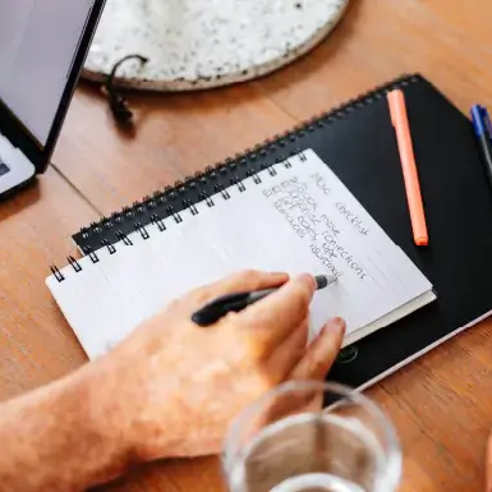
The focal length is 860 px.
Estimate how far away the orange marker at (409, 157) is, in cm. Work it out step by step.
Opposite edges: (394, 90), (422, 246)
Physical size across the view ~ 15.7 cm
Size in the image = sqrt((422 - 394)**2 + (246 - 90)**2) = 158 px
Distance from the camera = focal length * physical size / size in the image = 860 * 15.7 / 158 = 85.5 cm
